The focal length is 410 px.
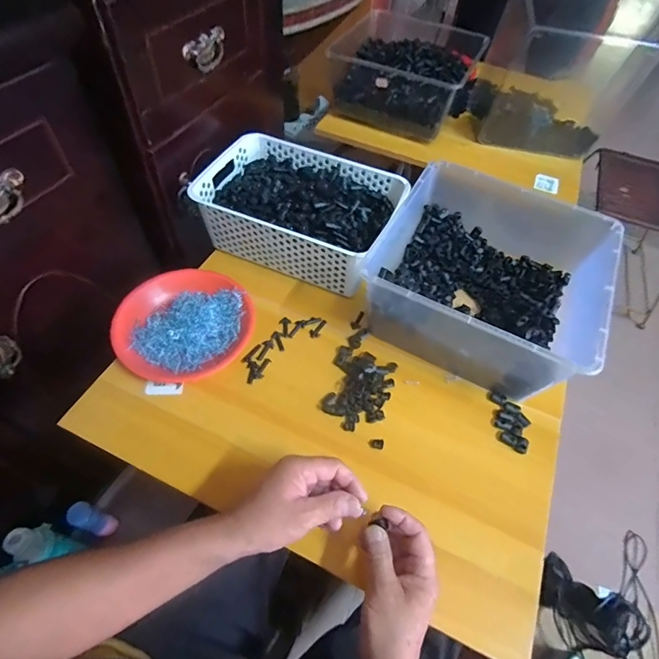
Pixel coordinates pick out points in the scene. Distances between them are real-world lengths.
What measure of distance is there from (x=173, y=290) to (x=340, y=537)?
0.421 metres

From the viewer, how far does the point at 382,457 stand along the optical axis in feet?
1.722

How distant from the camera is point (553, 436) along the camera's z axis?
538 mm

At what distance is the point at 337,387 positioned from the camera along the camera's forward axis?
22.28 inches

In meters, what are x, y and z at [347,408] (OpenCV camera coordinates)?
(0.024, 0.106, 0.545)

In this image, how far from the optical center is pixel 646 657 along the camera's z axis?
2.076ft

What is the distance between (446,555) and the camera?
0.487 meters

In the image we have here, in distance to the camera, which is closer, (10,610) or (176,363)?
(10,610)

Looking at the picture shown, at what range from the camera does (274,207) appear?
2.146 feet

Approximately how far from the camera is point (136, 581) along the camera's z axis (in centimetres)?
34.8

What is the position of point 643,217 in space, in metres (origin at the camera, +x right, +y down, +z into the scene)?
(0.897, -0.321, 1.162)

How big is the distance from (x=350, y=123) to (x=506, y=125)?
356 millimetres

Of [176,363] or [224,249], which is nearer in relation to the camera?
[176,363]

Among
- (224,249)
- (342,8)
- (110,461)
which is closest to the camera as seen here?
(224,249)

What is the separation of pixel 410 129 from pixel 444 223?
0.384 metres

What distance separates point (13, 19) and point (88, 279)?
316mm

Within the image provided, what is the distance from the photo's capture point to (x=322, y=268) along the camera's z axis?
62.2cm

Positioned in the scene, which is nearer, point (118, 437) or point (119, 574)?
point (119, 574)

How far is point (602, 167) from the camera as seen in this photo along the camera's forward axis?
49.28 inches

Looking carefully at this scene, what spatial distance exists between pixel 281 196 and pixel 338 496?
18.76 inches

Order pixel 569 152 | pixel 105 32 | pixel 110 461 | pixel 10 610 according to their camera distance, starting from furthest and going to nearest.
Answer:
pixel 569 152 > pixel 110 461 > pixel 105 32 > pixel 10 610

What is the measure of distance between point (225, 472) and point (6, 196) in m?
0.394

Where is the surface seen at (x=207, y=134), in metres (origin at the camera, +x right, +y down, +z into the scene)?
(-0.204, -0.326, 0.682)
